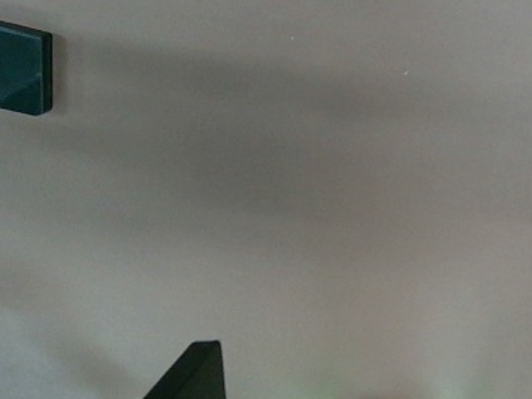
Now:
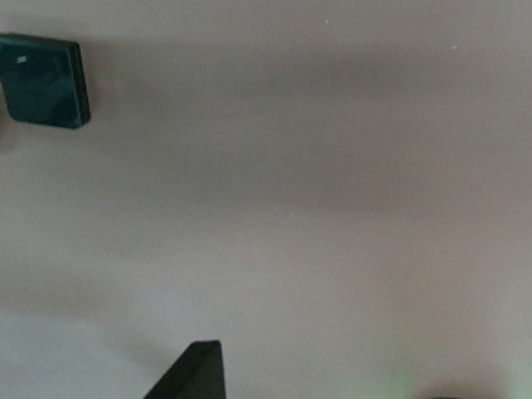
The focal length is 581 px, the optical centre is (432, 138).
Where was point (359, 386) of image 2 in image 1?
[285, 396]
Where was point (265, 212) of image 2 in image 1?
[212, 214]
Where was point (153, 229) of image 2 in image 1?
[98, 222]
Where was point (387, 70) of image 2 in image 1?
[343, 88]
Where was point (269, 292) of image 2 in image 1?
[207, 293]
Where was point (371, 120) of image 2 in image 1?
[323, 133]
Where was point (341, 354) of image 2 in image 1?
[271, 362]
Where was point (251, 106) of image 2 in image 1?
[212, 110]
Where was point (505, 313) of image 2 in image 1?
[433, 329]
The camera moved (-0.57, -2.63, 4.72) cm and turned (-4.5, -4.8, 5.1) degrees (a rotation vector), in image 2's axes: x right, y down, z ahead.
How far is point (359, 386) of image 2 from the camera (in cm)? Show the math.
In image 1: (285, 396)
Lens distortion: small
With the camera's turn undone = (285, 396) rotated by (4.5, 4.8, -5.1) degrees = (360, 349)
Disparity in y = 349 - 386 = -37 px
Pixels from centre = 349 - 138 = 211 px
Depth = (focal length * move down - pixels from centre * move ahead) / disparity = (581 * (-2.63) - 211 * 4.72) / (-37) = (-1528.03 - 995.92) / (-37) = -2523.95 / (-37) = 68.2 cm
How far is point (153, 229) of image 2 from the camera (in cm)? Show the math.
In image 1: (98, 222)
Lens distortion: small
With the camera's turn undone = (98, 222) rotated by (4.5, 4.8, -5.1) degrees = (169, 199)
Disparity in y = 199 - 229 = -30 px
Pixels from centre = 199 - 138 = 61 px
Depth = (focal length * move down - pixels from centre * move ahead) / disparity = (581 * (-2.63) - 61 * 4.72) / (-30) = (-1528.03 - 287.92) / (-30) = -1815.95 / (-30) = 60.5 cm
